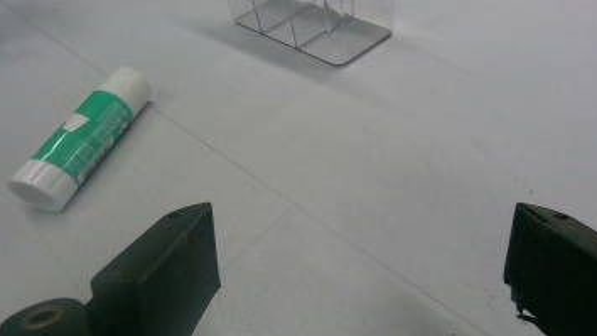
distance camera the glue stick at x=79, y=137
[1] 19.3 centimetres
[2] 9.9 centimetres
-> [1] 19.3 centimetres
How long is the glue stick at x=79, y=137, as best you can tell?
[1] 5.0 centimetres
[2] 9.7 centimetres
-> [2] 9.7 centimetres
